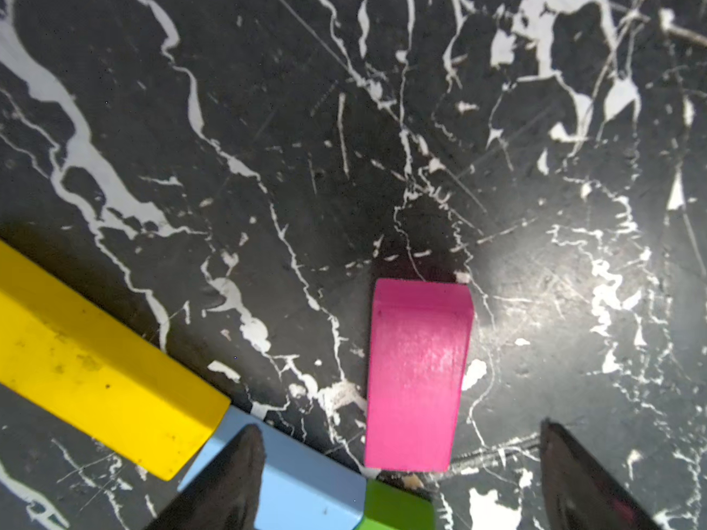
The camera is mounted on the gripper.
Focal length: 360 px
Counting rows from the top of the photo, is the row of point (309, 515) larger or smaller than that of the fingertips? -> Larger
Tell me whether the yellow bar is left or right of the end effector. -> Left
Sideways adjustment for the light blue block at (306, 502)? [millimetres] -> 34 millimetres to the left
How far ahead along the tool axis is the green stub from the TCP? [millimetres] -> ~11 millimetres
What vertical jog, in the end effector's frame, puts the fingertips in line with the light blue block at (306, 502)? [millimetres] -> 46 millimetres down
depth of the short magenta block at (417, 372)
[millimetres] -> ~103 millimetres
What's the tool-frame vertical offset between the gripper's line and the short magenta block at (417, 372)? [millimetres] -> 10 millimetres up
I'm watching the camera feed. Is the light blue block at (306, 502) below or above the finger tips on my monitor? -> Below
